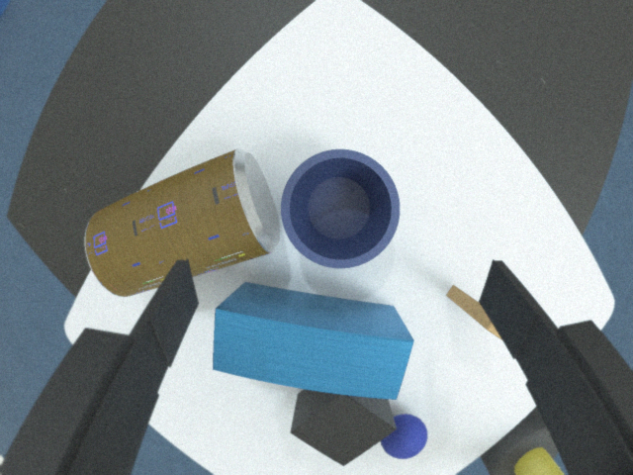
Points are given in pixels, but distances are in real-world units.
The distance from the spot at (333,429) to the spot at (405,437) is 6.3cm.
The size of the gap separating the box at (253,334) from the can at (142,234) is 1.8cm.
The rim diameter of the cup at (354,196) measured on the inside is 5.5cm.
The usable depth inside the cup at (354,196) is 4.2cm.
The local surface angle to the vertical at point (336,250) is 9°.
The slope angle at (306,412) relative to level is 90°.
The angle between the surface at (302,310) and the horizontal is 90°.
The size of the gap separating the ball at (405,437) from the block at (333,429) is 1.6cm.
